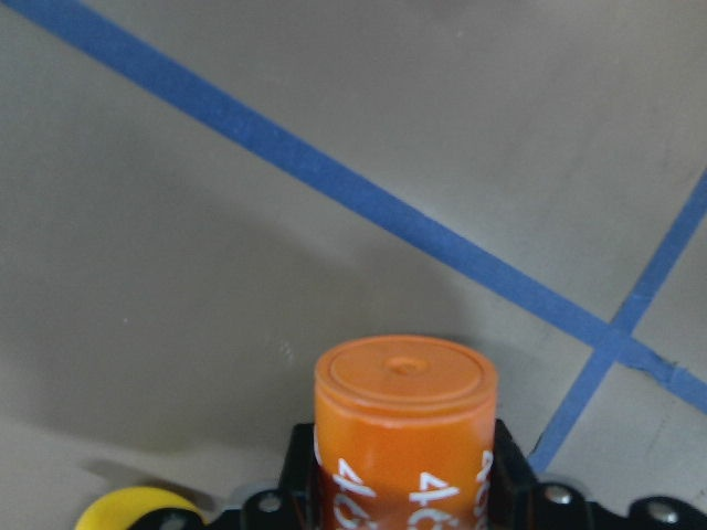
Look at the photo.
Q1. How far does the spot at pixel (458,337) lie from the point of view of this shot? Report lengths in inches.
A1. 6.6 inches

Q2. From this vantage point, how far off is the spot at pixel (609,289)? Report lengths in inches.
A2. 6.9 inches

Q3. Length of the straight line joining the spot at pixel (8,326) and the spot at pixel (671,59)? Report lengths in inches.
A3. 8.4 inches

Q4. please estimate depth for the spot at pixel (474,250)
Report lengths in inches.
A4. 6.4 inches

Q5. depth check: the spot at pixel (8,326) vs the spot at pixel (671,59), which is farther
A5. the spot at pixel (671,59)

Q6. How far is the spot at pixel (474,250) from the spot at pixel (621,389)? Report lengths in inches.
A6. 3.2 inches

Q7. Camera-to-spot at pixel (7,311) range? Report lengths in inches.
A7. 5.3 inches

